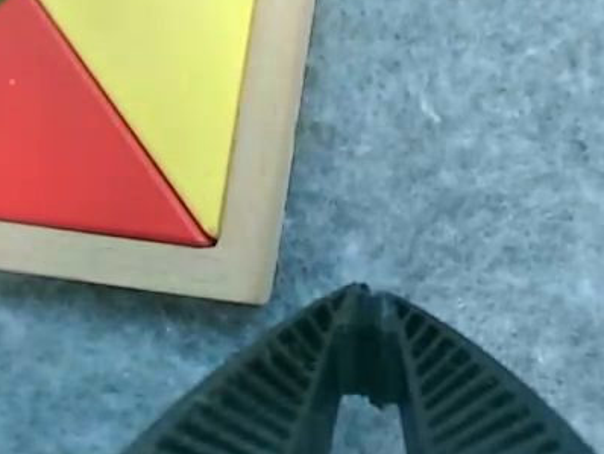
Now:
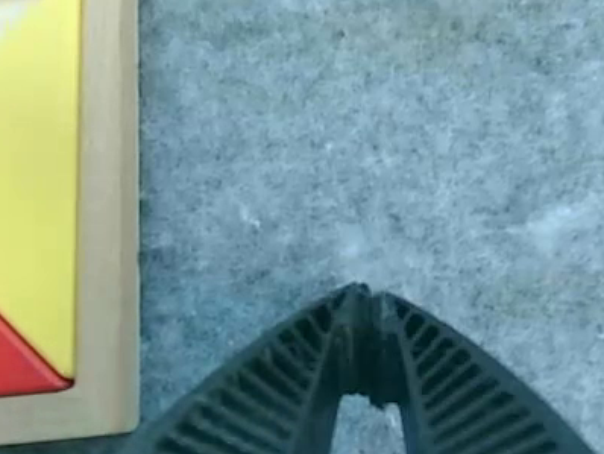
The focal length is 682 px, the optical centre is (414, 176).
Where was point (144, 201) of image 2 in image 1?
[311, 67]
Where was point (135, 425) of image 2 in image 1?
[270, 298]
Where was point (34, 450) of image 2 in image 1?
[159, 299]
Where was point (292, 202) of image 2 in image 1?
[471, 104]
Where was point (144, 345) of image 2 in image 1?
[288, 221]
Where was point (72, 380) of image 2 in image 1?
[215, 239]
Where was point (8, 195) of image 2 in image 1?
[176, 29]
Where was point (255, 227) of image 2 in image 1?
[432, 121]
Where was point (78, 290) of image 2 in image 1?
[236, 147]
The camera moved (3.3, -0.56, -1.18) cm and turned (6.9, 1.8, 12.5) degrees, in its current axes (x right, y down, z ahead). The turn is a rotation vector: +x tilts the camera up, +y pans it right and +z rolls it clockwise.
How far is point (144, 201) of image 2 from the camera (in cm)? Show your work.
Same point in image 1: (311, 67)
Lens distortion: small
Corrected for the turn = (311, 67) rotated by (-6.9, -1.8, -12.5) degrees = (278, 176)
Disparity in x = 278 − 144 = 134 px
Pixels from centre = 278 − 414 = -136 px
Depth = (focal length × move right − pixels from centre × move ahead) ÷ disparity = (682 × 3.3 − (-136) × (-1.18)) ÷ 134 = (2250.6 − 160.48) ÷ 134 = 2090.12 ÷ 134 = 15.6 cm
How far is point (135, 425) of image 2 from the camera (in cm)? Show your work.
Same point in image 1: (270, 298)
Lens distortion: small
Corrected for the turn = (270, 298) rotated by (-6.9, -1.8, -12.5) degrees = (283, 418)
Disparity in x = 283 − 135 = 148 px
Pixels from centre = 283 − 414 = -131 px
Depth = (focal length × move right − pixels from centre × move ahead) ÷ disparity = (682 × 3.3 − (-131) × (-1.18)) ÷ 148 = (2250.6 − 154.58) ÷ 148 = 2096.02 ÷ 148 = 14.2 cm
